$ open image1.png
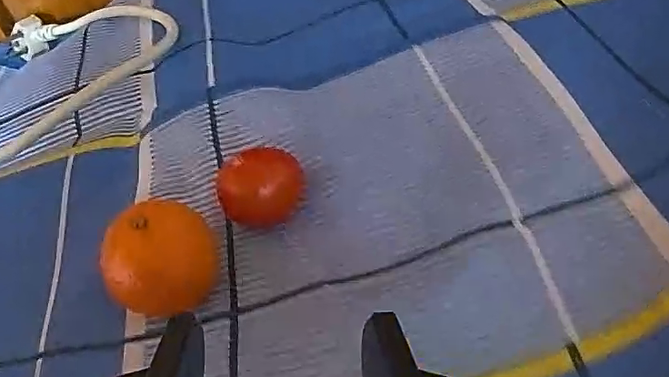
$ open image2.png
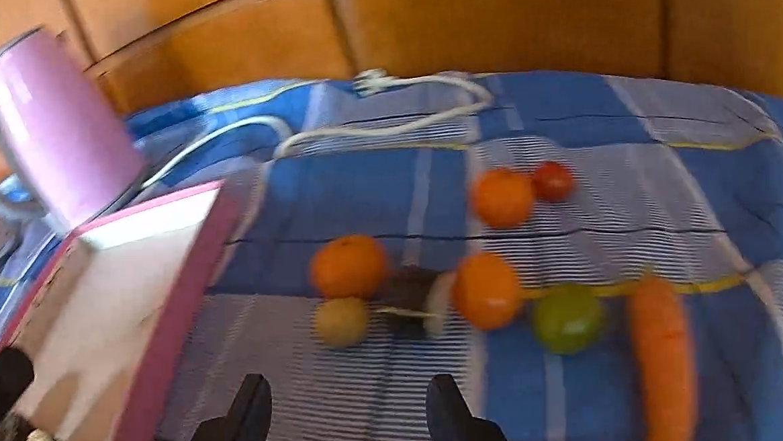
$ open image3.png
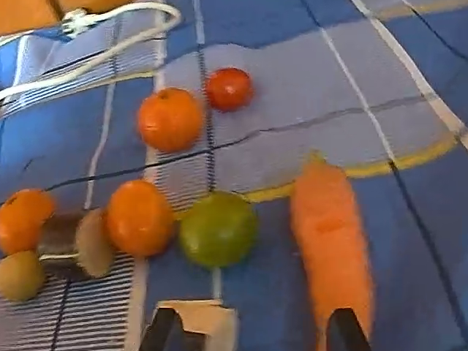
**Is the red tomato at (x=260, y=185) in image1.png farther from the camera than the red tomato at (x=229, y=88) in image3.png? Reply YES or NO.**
NO.

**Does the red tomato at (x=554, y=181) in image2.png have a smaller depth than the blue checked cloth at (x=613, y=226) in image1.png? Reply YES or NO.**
NO.

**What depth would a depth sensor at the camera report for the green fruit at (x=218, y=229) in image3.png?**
About 186 mm.

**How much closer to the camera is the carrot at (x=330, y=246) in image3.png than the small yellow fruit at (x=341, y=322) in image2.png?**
32 mm.

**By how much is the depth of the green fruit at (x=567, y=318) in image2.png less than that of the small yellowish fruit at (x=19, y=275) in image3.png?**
43 mm.

